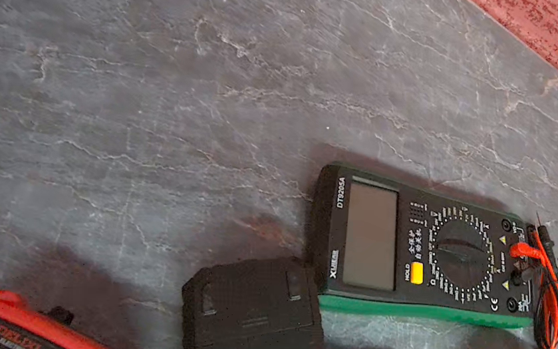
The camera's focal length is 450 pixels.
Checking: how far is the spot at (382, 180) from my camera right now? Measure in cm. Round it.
30
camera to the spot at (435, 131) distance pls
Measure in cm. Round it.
36
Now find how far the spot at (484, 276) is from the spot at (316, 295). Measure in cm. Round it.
13
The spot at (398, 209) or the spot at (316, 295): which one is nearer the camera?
spot at (316, 295)
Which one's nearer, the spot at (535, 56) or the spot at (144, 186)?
spot at (144, 186)
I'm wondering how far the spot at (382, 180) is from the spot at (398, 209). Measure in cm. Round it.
2
